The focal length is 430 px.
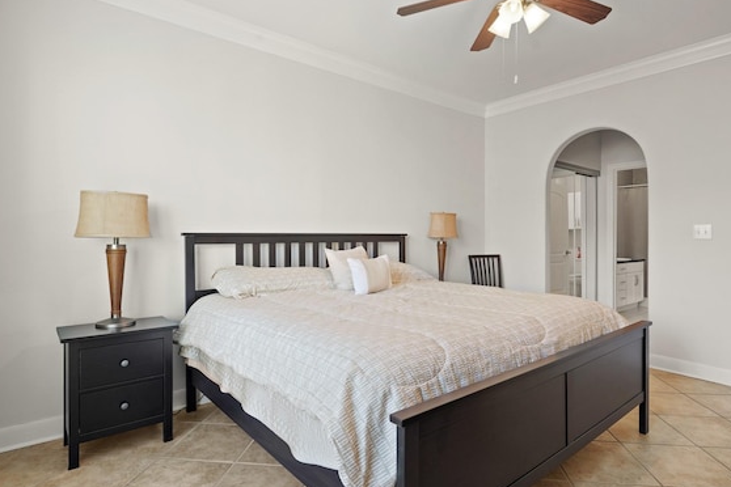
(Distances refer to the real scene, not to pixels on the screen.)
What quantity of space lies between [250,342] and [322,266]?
1.66 metres

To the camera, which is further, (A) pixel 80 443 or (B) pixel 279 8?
(B) pixel 279 8

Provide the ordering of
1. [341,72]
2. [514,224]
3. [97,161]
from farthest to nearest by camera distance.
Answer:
[514,224] > [341,72] > [97,161]

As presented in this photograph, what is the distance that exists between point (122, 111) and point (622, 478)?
3.43 metres

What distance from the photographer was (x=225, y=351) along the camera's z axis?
213 cm

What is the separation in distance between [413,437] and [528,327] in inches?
35.2

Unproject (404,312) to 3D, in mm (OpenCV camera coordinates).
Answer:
(201, 355, 2181)

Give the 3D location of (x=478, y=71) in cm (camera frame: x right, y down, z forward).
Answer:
(105, -159, 390)

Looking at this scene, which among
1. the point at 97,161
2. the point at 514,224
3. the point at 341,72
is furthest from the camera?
the point at 514,224

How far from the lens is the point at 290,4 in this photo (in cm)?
285

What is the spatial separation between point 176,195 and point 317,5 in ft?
5.18

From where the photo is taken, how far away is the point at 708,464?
2.07m

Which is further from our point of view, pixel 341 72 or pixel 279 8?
pixel 341 72

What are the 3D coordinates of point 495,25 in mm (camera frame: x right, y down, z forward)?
(694, -1159, 2254)

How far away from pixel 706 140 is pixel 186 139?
157 inches

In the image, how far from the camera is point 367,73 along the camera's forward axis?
3.88m

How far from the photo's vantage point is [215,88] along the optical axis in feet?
10.1

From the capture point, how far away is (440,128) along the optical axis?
456cm

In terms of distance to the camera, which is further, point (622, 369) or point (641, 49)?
point (641, 49)

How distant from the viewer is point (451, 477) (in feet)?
4.32

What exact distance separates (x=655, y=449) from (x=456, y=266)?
2697 millimetres

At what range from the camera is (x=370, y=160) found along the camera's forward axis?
3.97m

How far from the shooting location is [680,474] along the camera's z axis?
6.51 ft
